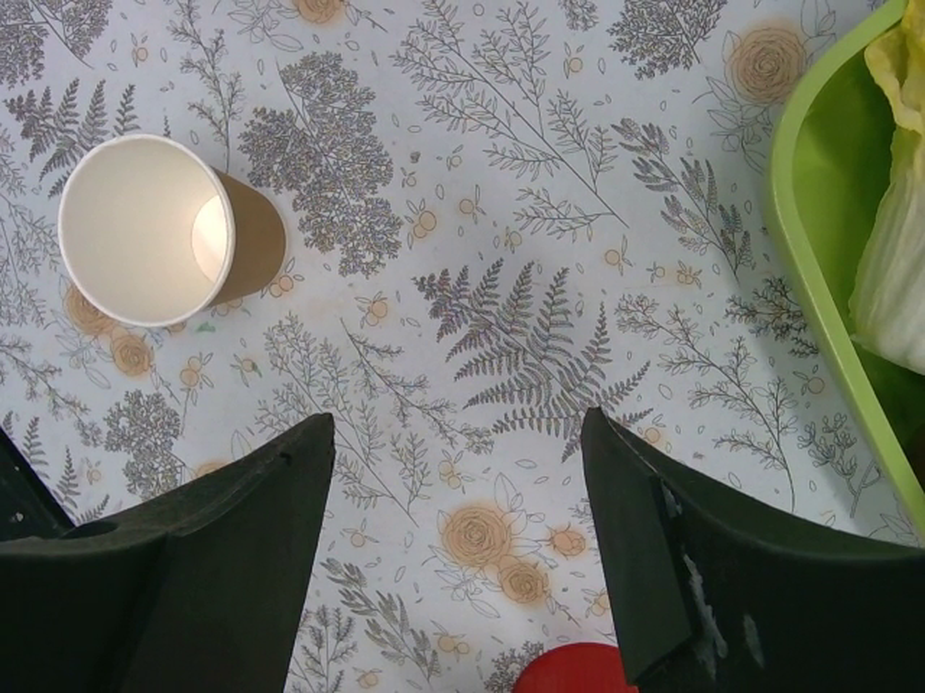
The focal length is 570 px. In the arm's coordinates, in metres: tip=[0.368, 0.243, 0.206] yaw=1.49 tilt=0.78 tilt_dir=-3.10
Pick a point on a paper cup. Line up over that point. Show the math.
Paper cup: at (155, 227)
Spot straight below the gripper: (501, 353)
Gap right in the image ≈ -0.191 m
Gap up in the image ≈ 0.072 m
Image right, in the arm's axes = (cos(yaw), sin(yaw)) = (cos(1.49), sin(1.49)) = (0.081, 0.997)
Image up, in the arm's axes = (-sin(yaw), cos(yaw)) = (-0.997, 0.081)
Move = gap right × image right + gap up × image up = -0.191 × (0.081, 0.997) + 0.072 × (-0.997, 0.081) = (-0.087, -0.185) m
Goal = tip + move = (0.368, 0.243) + (-0.087, -0.185) = (0.281, 0.058) m
Length of the move = √((-0.087)² + (-0.185)²) = 0.204 m
Lined up before the move (within 0.02 m)? 0.204 ≥ 0.02, so no
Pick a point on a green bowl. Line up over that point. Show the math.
Green bowl: at (830, 152)
Spot straight below the gripper: (501, 353)
Gap right in the image ≈ 0.174 m
Gap up in the image ≈ 0.110 m
Image right, in the arm's axes = (cos(yaw), sin(yaw)) = (cos(1.49), sin(1.49)) = (0.081, 0.997)
Image up, in the arm's axes = (-sin(yaw), cos(yaw)) = (-0.997, 0.081)
Move = gap right × image right + gap up × image up = 0.174 × (0.081, 0.997) + 0.110 × (-0.997, 0.081) = (-0.096, 0.182) m
Goal = tip + move = (0.368, 0.243) + (-0.096, 0.182) = (0.272, 0.425) m
Length of the move = √((-0.096)² + 0.182²) = 0.206 m
Lined up before the move (within 0.02 m)? 0.206 ≥ 0.02, so no
